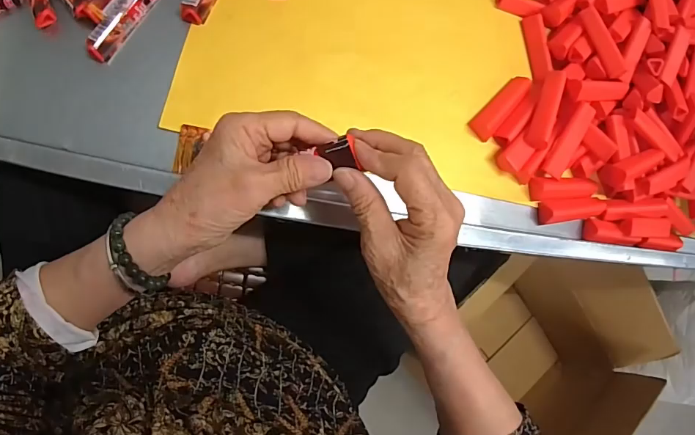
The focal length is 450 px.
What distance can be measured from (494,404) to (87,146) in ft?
1.27

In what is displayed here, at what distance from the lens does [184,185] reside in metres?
0.26

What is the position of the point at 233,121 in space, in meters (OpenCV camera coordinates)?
(-0.071, -0.058, 0.268)

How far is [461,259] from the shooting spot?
0.60 m

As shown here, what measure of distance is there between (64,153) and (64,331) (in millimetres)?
146

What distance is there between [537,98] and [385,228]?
252 mm

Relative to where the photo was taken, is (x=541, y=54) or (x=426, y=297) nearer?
(x=426, y=297)

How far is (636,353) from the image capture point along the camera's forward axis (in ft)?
2.73

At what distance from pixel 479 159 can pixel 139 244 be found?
1.023 ft

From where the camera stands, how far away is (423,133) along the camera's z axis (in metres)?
0.41

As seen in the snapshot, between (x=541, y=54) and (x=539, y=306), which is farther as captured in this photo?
(x=539, y=306)

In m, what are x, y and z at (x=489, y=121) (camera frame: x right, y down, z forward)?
(0.139, -0.093, 0.422)

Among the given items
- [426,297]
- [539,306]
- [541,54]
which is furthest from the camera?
[539,306]

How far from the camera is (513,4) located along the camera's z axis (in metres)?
0.42

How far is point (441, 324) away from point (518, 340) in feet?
2.87

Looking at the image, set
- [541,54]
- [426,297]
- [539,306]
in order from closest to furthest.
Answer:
[426,297] < [541,54] < [539,306]

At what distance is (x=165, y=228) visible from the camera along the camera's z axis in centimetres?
25.8

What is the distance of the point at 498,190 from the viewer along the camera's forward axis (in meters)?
0.42

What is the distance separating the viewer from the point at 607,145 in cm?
41.0

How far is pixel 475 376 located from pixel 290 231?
34.6 cm

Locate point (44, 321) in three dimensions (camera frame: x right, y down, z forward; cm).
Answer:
(-19.9, 7.3, 24.3)

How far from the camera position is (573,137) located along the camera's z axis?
0.41m
